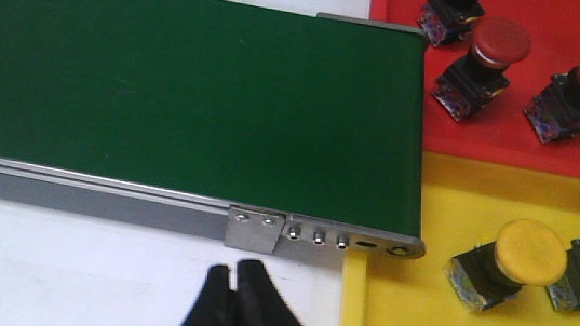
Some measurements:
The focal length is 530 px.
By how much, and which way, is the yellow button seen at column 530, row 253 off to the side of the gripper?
Right 161 mm.
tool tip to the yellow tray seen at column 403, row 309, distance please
Approximately 262 mm.
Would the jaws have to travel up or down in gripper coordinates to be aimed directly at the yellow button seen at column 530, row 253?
Down.
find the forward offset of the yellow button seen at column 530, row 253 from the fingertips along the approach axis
Approximately 154 mm.
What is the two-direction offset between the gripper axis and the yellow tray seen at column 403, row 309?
Right 110 mm / down 142 mm.
